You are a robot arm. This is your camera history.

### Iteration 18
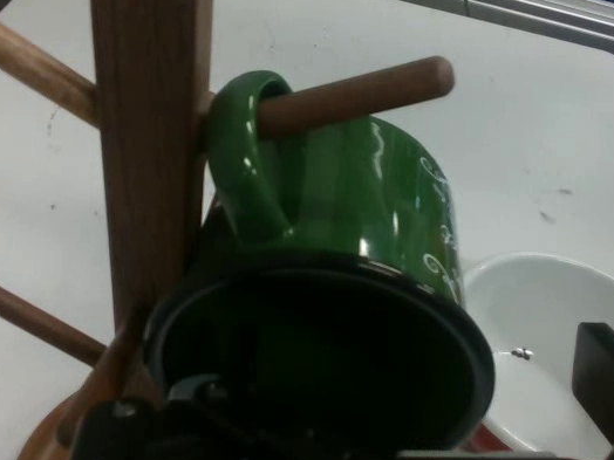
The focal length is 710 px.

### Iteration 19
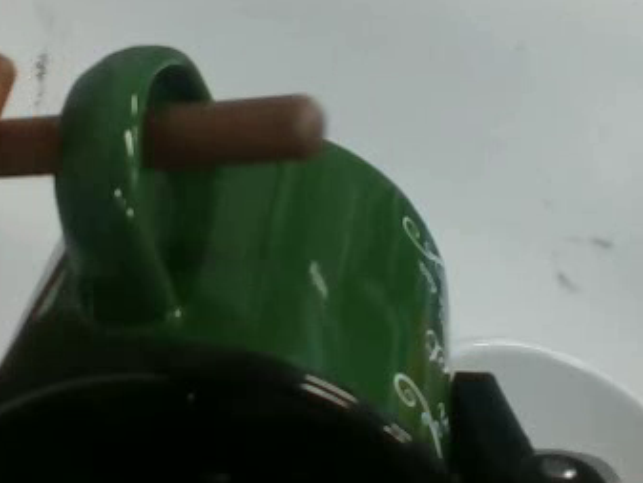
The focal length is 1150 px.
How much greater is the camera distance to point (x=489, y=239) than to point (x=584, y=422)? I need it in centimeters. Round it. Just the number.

13

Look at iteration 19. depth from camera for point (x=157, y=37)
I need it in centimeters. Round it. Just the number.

62

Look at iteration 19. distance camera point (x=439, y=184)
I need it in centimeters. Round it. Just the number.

62

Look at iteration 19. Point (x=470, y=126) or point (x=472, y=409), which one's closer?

point (x=472, y=409)

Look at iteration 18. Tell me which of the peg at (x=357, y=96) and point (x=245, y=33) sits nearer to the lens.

peg at (x=357, y=96)

